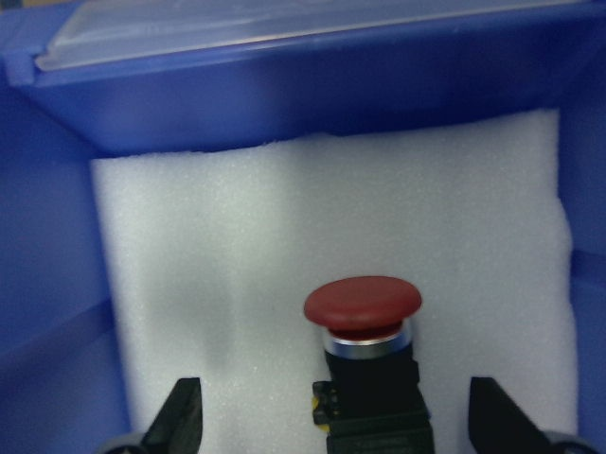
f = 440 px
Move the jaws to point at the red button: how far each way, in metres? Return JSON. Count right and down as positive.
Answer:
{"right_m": 0.006, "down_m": -0.037}
